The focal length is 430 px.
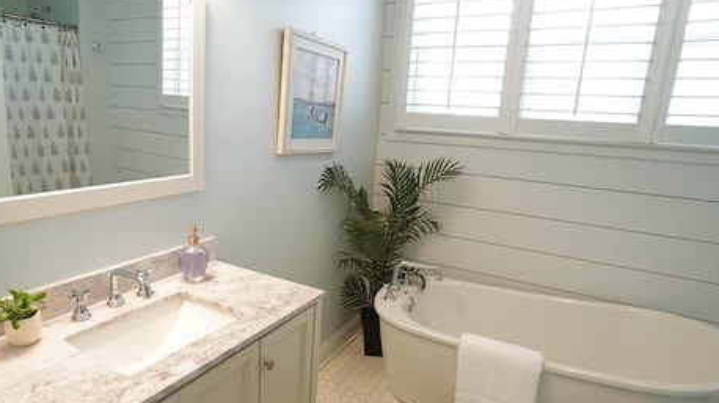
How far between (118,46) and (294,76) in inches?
32.1

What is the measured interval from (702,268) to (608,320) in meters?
0.49

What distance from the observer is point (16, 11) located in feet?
3.42

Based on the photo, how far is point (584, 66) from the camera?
8.07ft

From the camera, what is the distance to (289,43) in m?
1.92

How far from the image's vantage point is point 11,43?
3.39 feet

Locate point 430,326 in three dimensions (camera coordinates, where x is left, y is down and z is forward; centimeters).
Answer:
(-41, 75, 261)

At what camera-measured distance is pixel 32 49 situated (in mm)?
1088

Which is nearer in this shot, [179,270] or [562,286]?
[179,270]

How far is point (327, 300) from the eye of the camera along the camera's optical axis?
2682 mm

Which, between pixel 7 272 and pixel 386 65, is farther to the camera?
pixel 386 65

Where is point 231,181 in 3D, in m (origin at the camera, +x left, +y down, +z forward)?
(0.54, -0.08, 1.77)

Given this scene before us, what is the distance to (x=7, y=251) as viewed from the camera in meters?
1.01

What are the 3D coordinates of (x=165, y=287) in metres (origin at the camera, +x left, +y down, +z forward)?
(0.67, 0.30, 1.41)

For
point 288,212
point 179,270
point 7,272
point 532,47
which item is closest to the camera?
point 7,272

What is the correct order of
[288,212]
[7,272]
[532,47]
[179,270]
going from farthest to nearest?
[532,47], [288,212], [179,270], [7,272]

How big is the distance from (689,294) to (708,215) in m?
0.41

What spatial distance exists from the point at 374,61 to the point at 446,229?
1162 millimetres

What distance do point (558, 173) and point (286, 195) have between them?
1.53 m

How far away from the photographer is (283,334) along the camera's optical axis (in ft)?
4.35

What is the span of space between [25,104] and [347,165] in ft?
5.88

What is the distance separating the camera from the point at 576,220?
2.58m

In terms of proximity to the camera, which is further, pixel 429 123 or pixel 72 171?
pixel 429 123
